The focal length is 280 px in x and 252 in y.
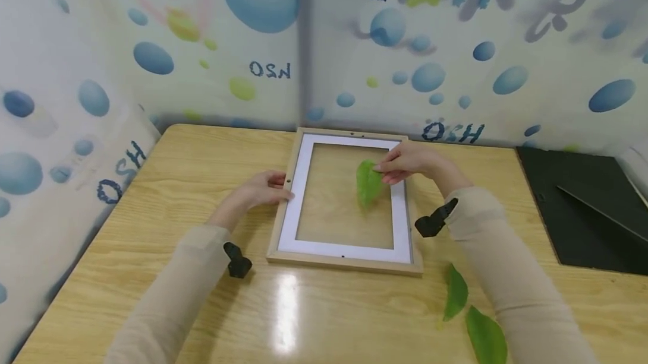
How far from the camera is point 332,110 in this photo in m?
0.61

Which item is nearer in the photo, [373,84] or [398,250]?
[398,250]

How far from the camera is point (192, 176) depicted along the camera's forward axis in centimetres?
54.5

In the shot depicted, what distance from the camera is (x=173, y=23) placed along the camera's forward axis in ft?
1.56

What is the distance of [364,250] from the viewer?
1.471 feet

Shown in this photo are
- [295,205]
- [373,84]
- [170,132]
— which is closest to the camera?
[295,205]

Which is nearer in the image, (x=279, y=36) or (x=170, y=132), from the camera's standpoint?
(x=279, y=36)

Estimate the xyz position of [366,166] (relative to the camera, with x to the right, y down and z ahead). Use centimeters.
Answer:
(7.4, -3.0, 49.6)

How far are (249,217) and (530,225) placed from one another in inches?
19.68

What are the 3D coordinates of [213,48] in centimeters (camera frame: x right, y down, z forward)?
(-19.9, -26.7, 50.8)

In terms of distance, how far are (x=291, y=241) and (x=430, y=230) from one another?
0.698 feet

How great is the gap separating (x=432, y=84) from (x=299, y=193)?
0.34m

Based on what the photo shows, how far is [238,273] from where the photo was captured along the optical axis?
39.3 centimetres

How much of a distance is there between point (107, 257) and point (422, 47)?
639 millimetres

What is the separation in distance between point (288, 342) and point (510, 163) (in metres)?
0.57

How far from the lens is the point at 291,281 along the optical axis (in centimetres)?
42.6

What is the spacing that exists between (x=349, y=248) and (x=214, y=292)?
0.21 meters

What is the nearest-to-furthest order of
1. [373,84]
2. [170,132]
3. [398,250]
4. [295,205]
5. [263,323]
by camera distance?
[263,323], [398,250], [295,205], [373,84], [170,132]

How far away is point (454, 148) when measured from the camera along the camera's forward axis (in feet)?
2.10

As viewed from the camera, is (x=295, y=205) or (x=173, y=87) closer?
(x=295, y=205)

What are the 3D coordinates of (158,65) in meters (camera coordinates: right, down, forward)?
(-0.319, -0.249, 0.540)

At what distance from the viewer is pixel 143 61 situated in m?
0.53

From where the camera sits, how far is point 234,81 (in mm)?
563
